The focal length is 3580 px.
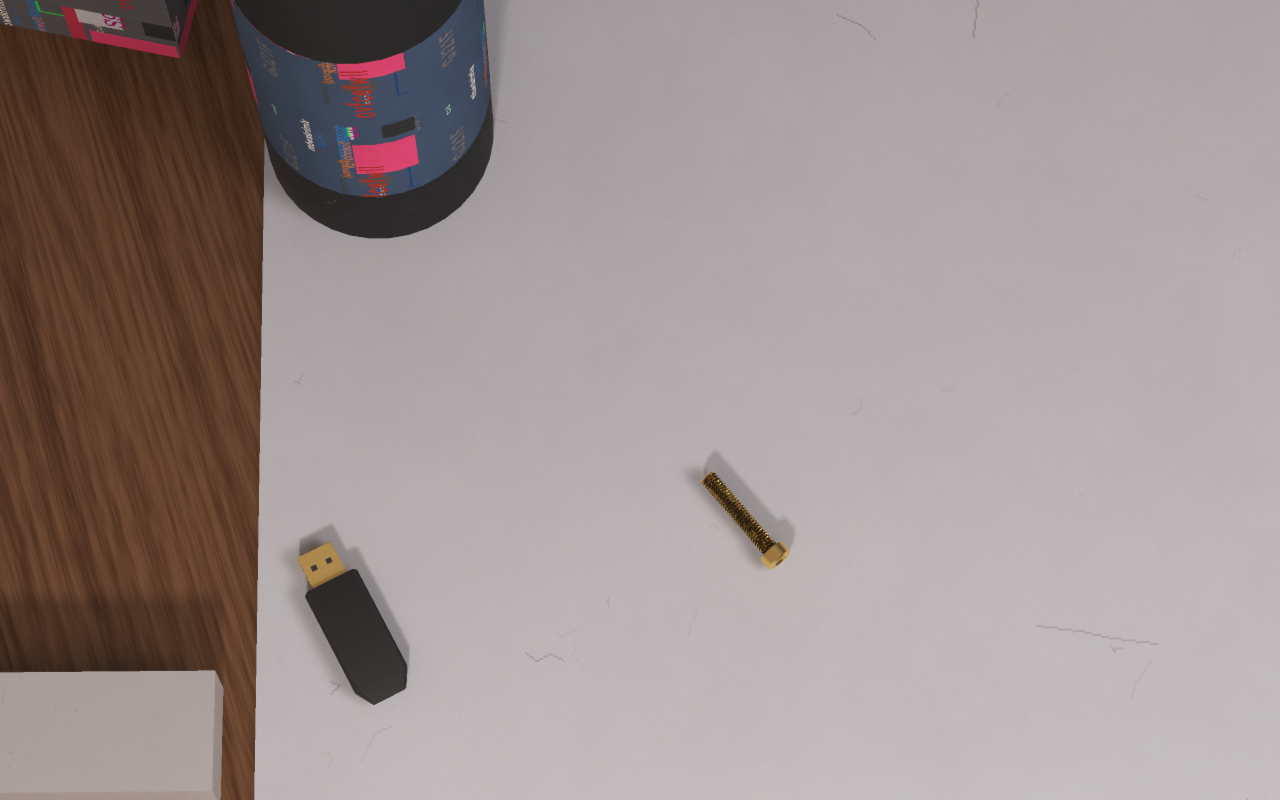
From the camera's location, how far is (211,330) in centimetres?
117.9

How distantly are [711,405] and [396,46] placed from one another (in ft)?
0.63

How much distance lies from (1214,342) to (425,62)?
0.953 ft

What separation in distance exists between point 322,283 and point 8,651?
15.8 centimetres

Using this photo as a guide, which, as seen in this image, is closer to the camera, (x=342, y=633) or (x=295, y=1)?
(x=295, y=1)

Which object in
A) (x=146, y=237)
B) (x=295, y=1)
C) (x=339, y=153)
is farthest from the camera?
(x=146, y=237)

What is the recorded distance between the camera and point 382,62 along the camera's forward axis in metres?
1.05

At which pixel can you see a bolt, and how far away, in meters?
[746, 522], 1.153 meters

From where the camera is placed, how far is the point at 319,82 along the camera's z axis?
1.06 m

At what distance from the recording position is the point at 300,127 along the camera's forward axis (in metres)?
1.11

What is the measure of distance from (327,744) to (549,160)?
0.21 metres

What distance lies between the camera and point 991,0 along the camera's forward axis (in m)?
1.22

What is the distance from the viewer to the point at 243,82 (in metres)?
1.21

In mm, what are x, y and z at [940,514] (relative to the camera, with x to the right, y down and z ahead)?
(97, 37, 1161)

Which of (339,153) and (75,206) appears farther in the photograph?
(75,206)

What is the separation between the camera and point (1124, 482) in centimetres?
116.5

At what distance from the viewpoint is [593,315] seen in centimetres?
118.0

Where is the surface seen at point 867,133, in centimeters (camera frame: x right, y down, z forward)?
(7.6, -8.9, 120.0)
